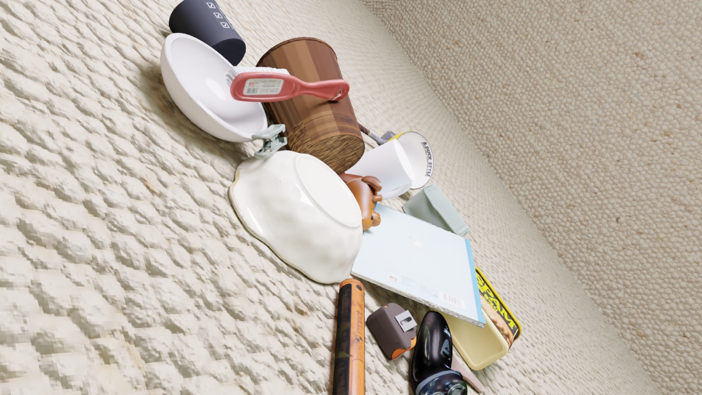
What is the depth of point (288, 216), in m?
0.570
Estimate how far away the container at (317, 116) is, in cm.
72.7
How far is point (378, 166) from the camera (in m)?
0.790
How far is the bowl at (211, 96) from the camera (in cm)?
58.6
